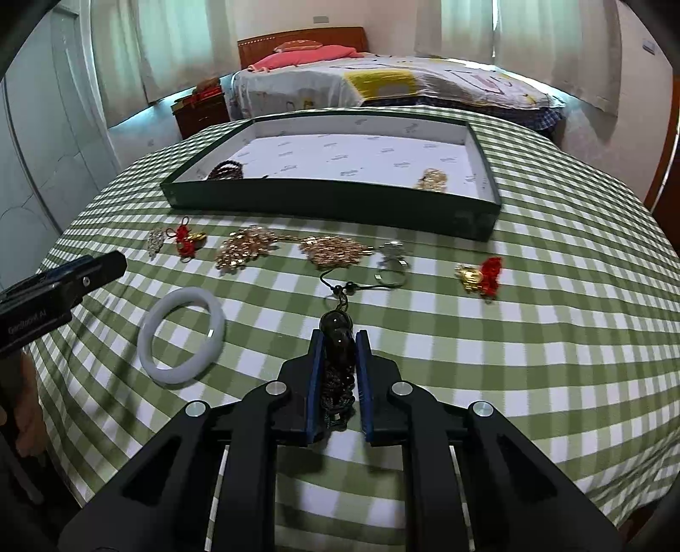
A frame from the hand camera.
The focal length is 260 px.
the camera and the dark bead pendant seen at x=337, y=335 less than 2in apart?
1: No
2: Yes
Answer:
1
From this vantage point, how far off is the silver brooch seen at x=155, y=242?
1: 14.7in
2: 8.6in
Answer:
2
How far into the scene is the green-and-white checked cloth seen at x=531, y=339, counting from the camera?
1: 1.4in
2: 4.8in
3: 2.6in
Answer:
2
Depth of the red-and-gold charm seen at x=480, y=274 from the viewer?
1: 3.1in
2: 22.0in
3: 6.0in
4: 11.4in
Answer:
3
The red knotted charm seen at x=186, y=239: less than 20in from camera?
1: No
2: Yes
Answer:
2
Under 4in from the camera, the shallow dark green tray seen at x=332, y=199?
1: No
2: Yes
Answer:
1
